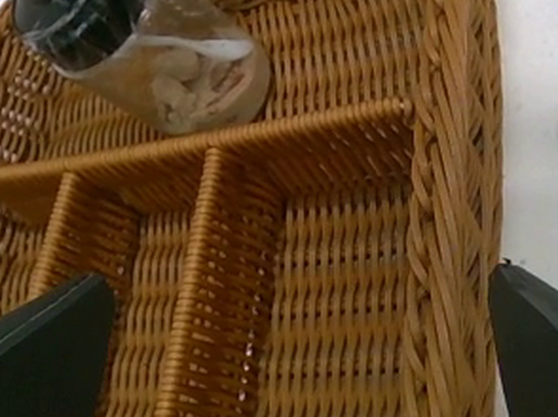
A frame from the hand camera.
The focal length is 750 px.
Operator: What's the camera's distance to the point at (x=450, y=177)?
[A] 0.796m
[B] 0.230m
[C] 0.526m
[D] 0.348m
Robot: [B] 0.230m
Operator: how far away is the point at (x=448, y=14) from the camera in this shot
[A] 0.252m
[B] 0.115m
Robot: [A] 0.252m
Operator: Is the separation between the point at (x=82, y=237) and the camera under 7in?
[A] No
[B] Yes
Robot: [A] No
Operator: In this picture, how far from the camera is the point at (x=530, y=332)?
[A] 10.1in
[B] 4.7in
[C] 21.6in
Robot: [B] 4.7in
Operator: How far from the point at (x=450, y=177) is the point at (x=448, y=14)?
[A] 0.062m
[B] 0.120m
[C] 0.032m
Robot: [A] 0.062m
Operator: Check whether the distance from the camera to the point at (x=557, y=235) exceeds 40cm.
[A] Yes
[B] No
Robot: [B] No
